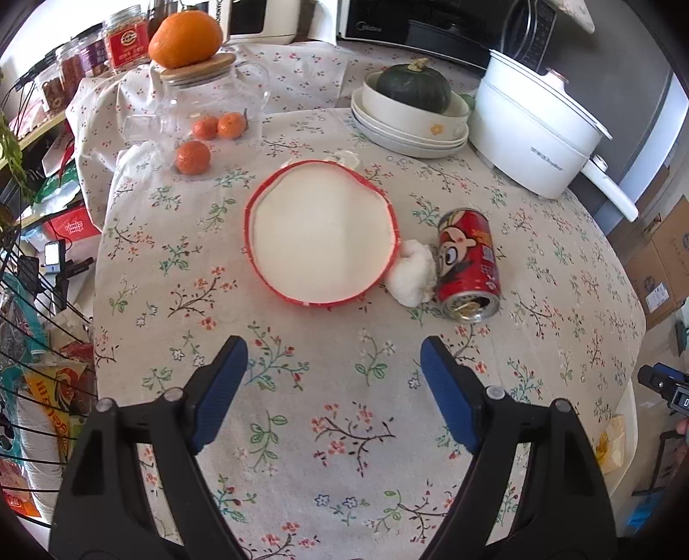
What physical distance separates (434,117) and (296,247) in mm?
222

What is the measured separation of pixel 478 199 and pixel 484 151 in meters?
0.113

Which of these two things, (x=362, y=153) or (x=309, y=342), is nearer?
(x=309, y=342)

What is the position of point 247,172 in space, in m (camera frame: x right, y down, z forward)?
(-0.095, -0.109, 0.268)

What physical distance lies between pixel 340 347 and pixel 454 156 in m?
0.321

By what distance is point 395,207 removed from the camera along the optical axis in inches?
10.36

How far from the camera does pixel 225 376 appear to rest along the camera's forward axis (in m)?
0.089

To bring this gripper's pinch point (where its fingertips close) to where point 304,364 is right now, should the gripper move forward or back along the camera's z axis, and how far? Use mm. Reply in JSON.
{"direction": "forward", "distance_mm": 41}

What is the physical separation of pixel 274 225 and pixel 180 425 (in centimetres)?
16.7

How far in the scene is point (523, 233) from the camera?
0.884ft

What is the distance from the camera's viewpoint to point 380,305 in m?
0.202

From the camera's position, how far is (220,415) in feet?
0.256

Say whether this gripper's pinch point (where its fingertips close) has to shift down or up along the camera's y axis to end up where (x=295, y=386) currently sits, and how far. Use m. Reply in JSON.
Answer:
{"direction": "down", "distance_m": 0.042}

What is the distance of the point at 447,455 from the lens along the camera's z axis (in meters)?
0.142

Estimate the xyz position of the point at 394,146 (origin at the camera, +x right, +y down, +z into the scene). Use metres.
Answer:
(0.077, -0.157, 0.300)

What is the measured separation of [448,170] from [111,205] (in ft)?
1.412

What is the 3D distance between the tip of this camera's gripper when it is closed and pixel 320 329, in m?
0.057

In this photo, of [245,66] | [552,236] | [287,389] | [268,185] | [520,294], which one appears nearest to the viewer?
[287,389]

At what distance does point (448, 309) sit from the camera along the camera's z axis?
188 millimetres

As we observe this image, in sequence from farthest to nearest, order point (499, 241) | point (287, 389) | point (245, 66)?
point (245, 66), point (499, 241), point (287, 389)

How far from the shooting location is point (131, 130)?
328 mm

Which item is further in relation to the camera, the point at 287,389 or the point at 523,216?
the point at 523,216

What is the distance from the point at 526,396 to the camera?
16.6cm

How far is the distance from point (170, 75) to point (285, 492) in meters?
0.358

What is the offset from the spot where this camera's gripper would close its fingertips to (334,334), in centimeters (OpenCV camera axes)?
(0.1, 1.0, 5.5)

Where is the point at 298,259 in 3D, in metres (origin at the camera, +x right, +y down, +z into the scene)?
(-0.026, -0.009, 0.199)

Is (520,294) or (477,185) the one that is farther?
(477,185)
